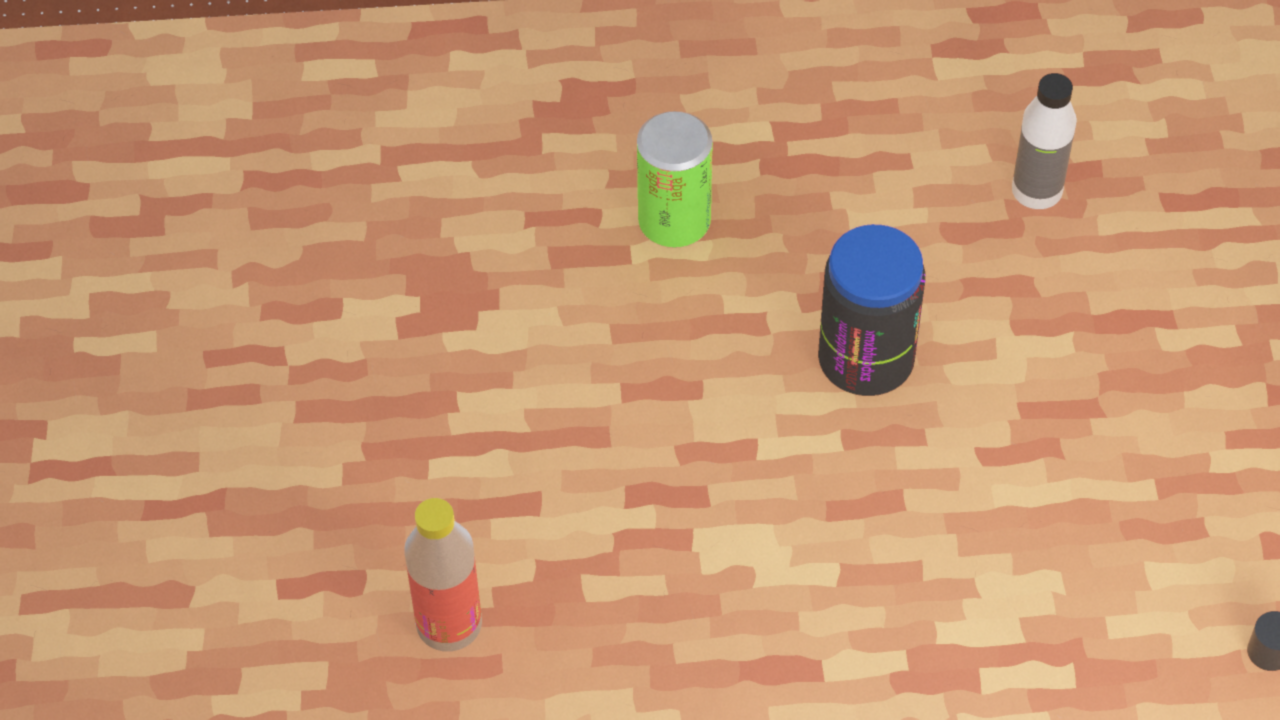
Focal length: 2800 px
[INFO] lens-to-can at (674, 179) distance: 244 cm
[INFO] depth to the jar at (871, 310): 233 cm
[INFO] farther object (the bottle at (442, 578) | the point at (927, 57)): the point at (927, 57)
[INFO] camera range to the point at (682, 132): 245 cm
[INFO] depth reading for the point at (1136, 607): 232 cm
